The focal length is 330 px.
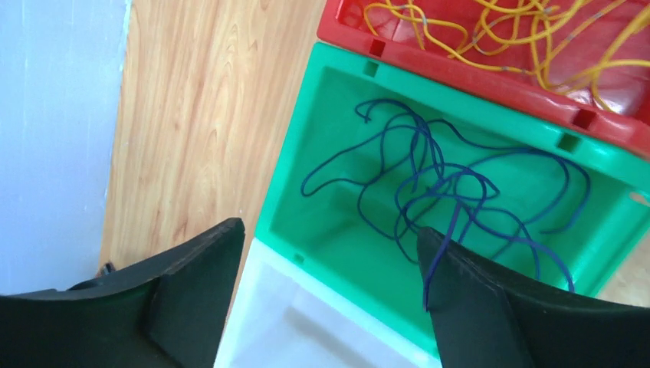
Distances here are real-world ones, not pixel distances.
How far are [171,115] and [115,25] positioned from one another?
4.28 inches

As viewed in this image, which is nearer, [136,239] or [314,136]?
[314,136]

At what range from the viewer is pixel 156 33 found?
0.328m

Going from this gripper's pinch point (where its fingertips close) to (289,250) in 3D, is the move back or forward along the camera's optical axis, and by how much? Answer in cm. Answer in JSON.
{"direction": "forward", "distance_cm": 4.6}

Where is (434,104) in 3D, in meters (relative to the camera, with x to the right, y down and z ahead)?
(0.046, -0.037, 0.147)

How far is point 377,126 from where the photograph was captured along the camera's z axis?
234 mm

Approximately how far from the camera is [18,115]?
0.994 feet

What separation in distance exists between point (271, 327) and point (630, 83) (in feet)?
0.953

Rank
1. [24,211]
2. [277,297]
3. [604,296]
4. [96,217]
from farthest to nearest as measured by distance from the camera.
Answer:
[96,217], [24,211], [277,297], [604,296]

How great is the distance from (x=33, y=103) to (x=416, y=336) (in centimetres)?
38.5

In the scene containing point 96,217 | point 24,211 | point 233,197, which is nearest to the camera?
point 233,197

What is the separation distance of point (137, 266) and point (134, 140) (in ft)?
1.097

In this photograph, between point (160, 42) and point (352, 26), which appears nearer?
point (352, 26)

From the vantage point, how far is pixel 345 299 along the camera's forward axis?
184 millimetres

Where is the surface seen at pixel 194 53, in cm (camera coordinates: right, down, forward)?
(-12.9, -12.7, 31.0)

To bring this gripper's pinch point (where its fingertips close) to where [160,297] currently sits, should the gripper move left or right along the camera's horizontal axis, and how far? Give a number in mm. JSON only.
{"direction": "left", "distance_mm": 38}

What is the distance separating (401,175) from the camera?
234mm

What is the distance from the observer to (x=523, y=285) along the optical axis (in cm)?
8.1

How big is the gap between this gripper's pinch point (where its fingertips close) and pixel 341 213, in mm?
94

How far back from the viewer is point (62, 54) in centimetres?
31.0

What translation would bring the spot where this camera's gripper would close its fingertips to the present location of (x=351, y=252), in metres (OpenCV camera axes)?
(0.014, 0.022, 0.057)

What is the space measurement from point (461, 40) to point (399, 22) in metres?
0.043

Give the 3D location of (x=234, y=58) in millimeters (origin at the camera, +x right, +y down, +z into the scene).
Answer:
(-85, -113, 290)

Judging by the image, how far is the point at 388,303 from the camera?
0.175 m

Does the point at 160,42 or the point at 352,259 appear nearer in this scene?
the point at 352,259

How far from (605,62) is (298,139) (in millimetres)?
167

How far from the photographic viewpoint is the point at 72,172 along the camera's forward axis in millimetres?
366
